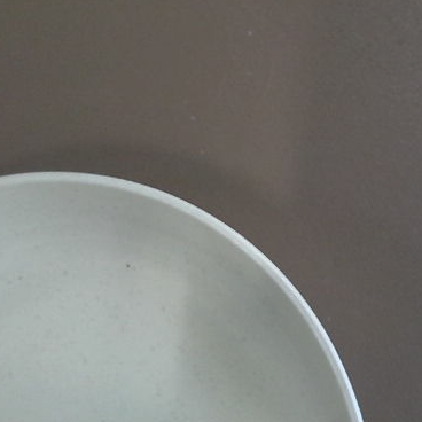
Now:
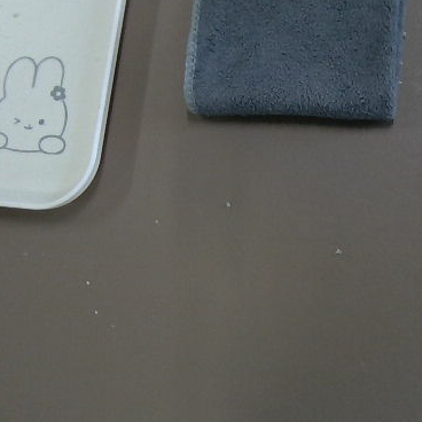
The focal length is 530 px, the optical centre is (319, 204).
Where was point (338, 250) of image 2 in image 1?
out of view
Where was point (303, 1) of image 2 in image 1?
out of view
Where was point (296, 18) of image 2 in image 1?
out of view
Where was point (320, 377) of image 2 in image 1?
out of view
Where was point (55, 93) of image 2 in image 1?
out of view
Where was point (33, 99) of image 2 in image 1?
out of view
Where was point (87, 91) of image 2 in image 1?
out of view
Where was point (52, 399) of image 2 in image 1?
out of view
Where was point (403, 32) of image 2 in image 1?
out of view
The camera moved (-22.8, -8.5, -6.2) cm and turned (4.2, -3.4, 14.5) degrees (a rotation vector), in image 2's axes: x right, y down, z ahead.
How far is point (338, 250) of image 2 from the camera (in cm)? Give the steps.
Match in image 1: out of view, so can't triangulate
Depth by eye ≈ 29.5 cm
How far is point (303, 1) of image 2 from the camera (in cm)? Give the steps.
Match in image 1: out of view, so can't triangulate
Depth by eye ≈ 31.1 cm
